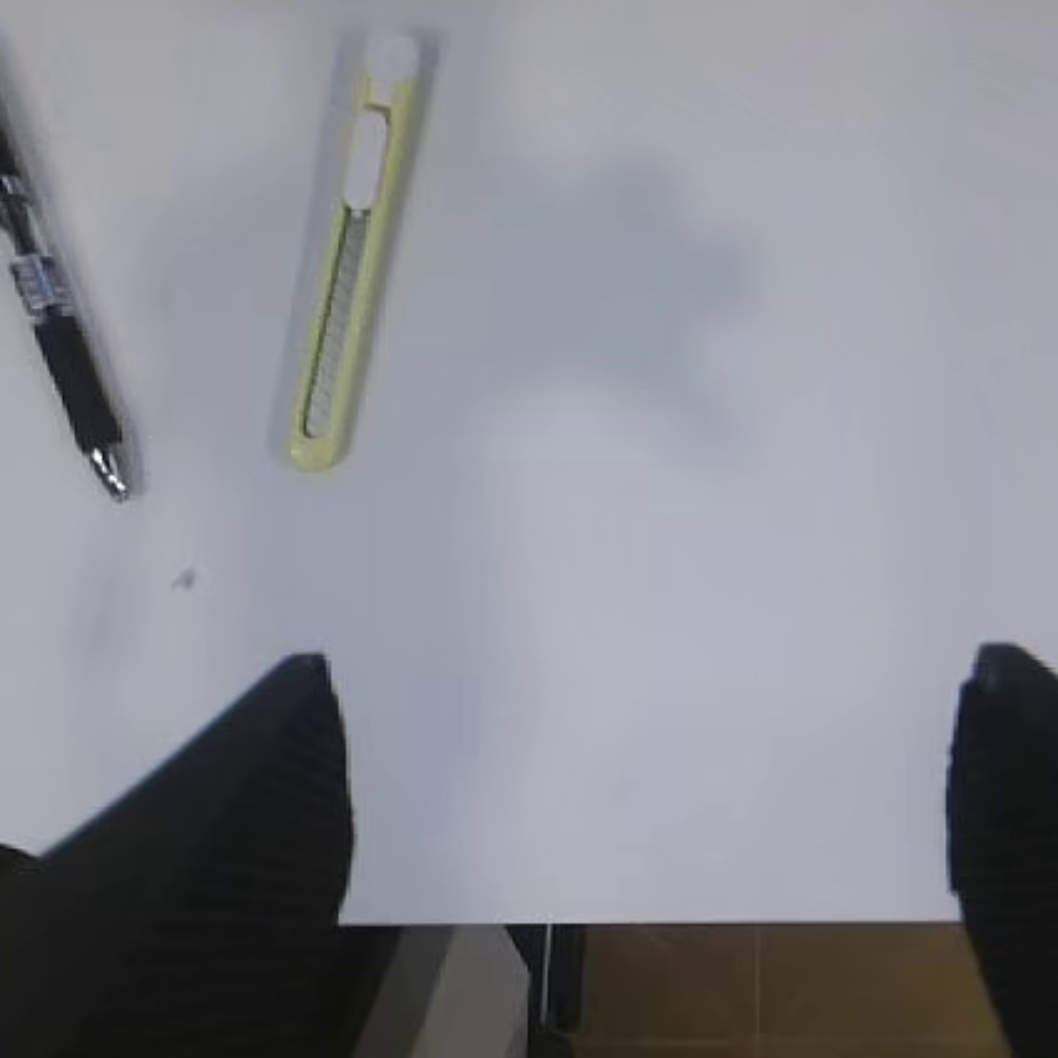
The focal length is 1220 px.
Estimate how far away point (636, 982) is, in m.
1.117
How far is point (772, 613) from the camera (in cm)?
35.3
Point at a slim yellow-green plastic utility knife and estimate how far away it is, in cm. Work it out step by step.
Location: (382, 120)
Opposite edges: (315, 469), (397, 38)
Apparent size = sqrt((397 - 315)^2 + (469 - 38)^2) = 439 px
Physical size ≈ 12.4 cm
Depth = focal length * physical size / apparent size = 1220 * 12.4 / 439 = 34.5 cm
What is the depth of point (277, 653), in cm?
34.8
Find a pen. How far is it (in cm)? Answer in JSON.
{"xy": [38, 277], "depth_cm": 33.8}
